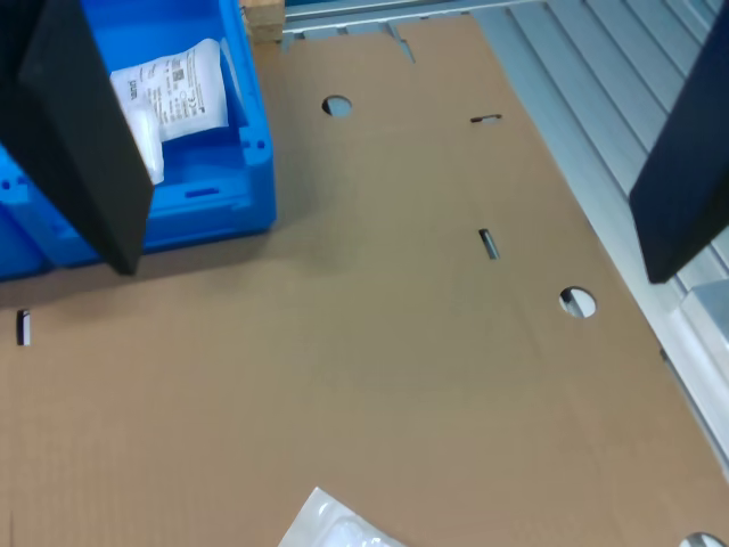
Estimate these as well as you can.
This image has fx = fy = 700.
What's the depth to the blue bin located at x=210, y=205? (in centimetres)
It's 44 centimetres away.

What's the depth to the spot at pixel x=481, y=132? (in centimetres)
It's 57 centimetres away.

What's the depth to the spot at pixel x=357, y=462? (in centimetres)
It's 41 centimetres away.

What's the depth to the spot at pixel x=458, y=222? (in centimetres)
It's 52 centimetres away.

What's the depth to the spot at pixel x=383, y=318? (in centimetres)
It's 47 centimetres away.

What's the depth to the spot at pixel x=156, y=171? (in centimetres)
It's 46 centimetres away.

